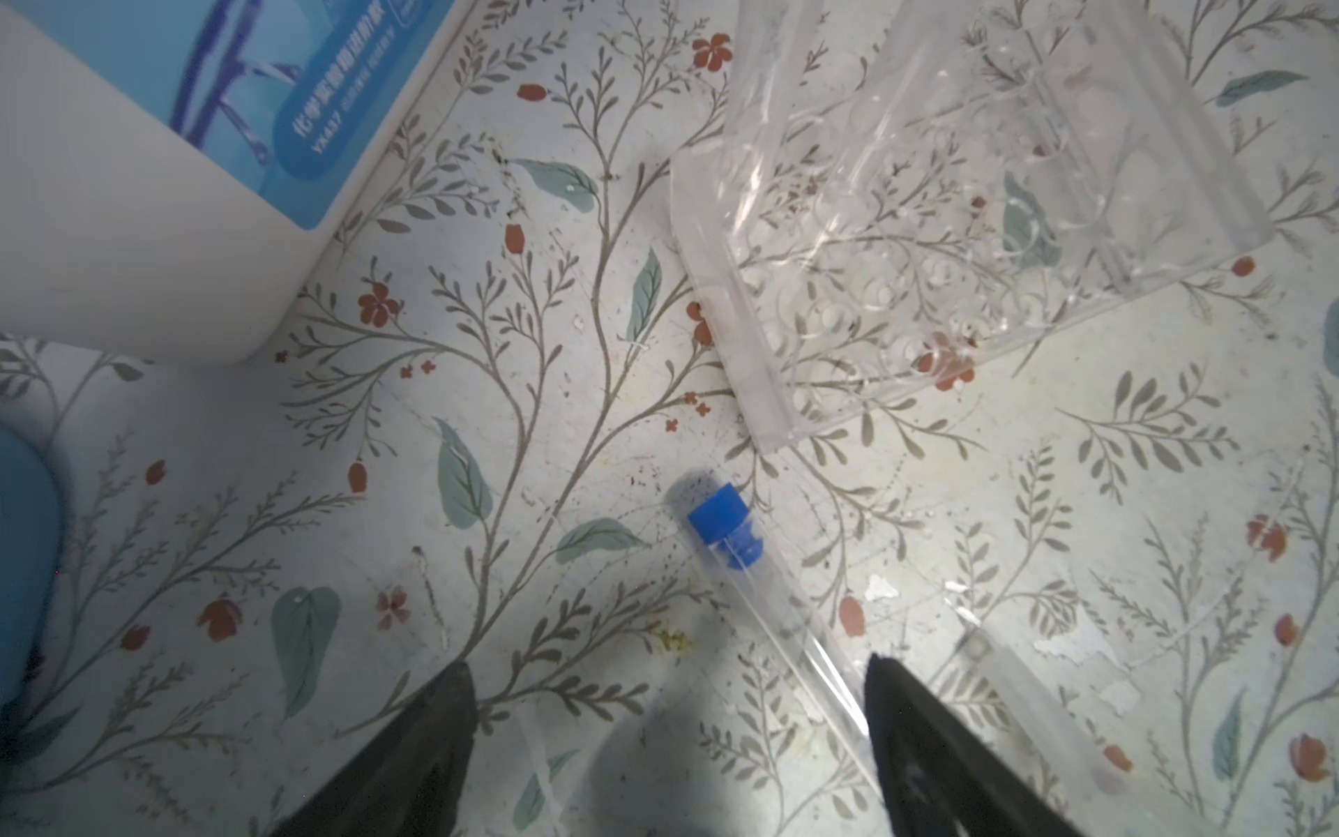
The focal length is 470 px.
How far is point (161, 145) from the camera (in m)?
0.095
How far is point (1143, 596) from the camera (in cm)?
13.9
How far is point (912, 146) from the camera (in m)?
0.158
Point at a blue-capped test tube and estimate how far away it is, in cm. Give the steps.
Pixel: (722, 521)
Opposite edges: (779, 653), (824, 622)
Size in pixels = √((824 - 779)² + (653 - 622)²) = 55 px
Actual size ≈ 1.6 cm
Distance = focal length × actual size / size in pixels = 470 × 1.6 / 55 = 13.7 cm
